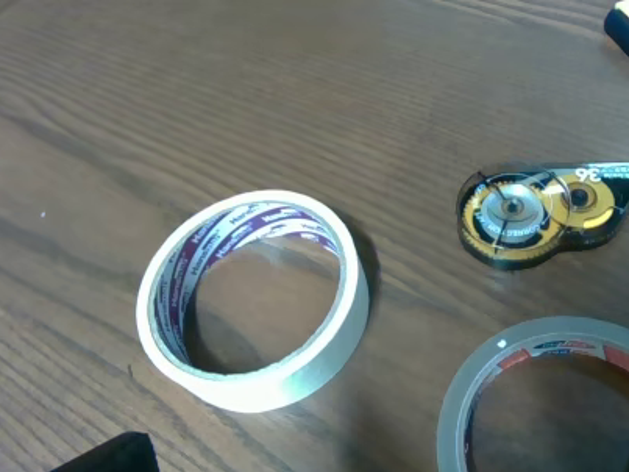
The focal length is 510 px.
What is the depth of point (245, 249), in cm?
23.7
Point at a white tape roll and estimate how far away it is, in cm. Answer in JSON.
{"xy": [255, 216], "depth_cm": 22.7}
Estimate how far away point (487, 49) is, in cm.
28.3
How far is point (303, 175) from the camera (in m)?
0.255
